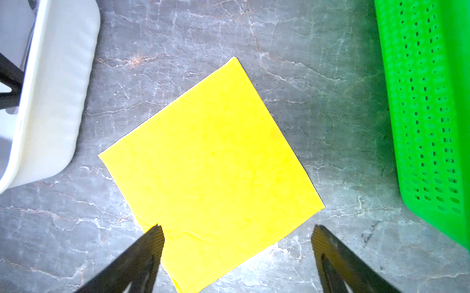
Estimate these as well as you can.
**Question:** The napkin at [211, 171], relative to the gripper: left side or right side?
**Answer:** left

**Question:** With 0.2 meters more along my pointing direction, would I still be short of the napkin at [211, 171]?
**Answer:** no

